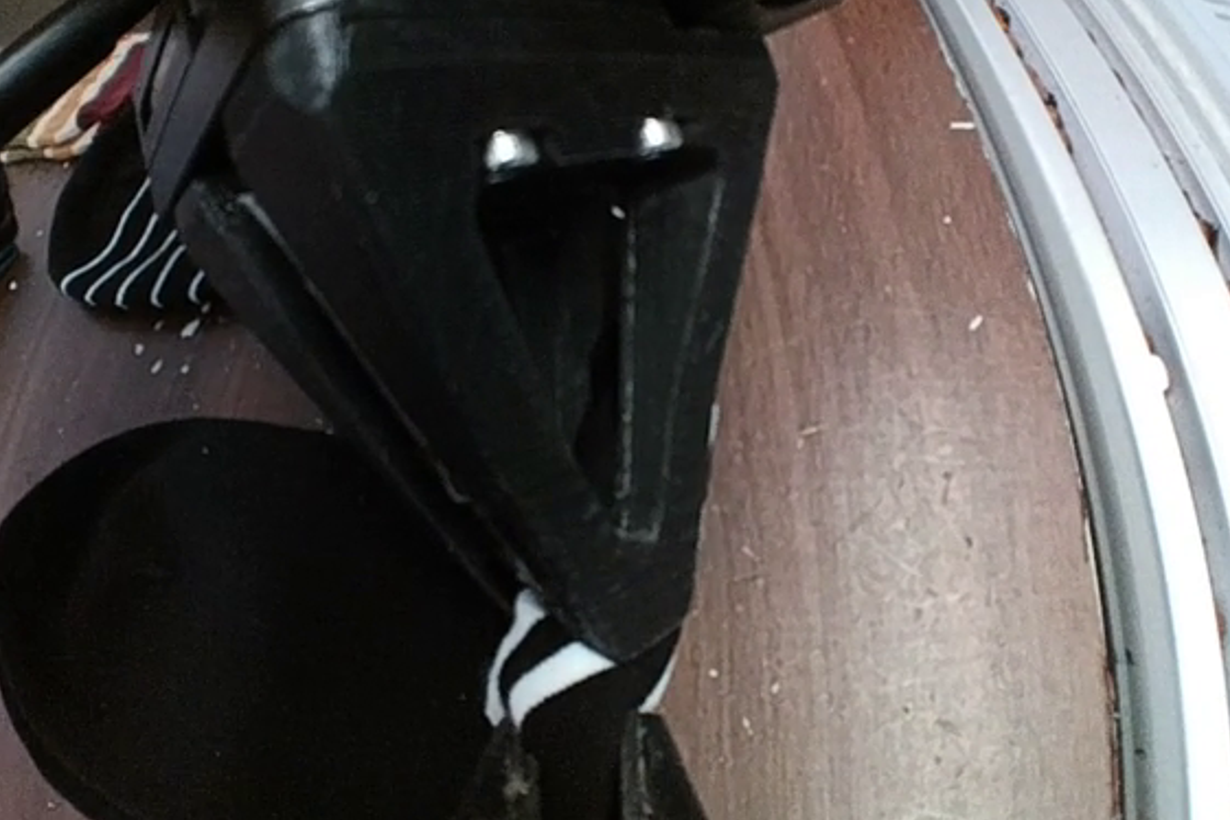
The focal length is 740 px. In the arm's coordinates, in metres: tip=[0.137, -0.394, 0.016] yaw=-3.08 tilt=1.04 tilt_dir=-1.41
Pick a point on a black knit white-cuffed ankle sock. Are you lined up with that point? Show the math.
Black knit white-cuffed ankle sock: pixel (121, 259)
Spot straight below the gripper: (579, 744)
Error right in the picture ≈ -0.123 m
Error up in the picture ≈ 0.109 m
Picture right, in the arm's axes = (cos(yaw), sin(yaw)) = (cos(-3.08), sin(-3.08)) = (-0.998, -0.062)
Picture up, in the arm's axes = (-sin(yaw), cos(yaw)) = (0.062, -0.998)
Move = error right × picture right + error up × picture up = -0.123 × (-0.998, -0.062) + 0.109 × (0.062, -0.998) = (0.130, -0.101) m
Goal = tip + move = (0.137, -0.394) + (0.130, -0.101) = (0.267, -0.495) m
Length of the move = √(0.130² + (-0.101)²) = 0.165 m
Lined up (within 0.02 m)? 0.165 ≥ 0.02, so no
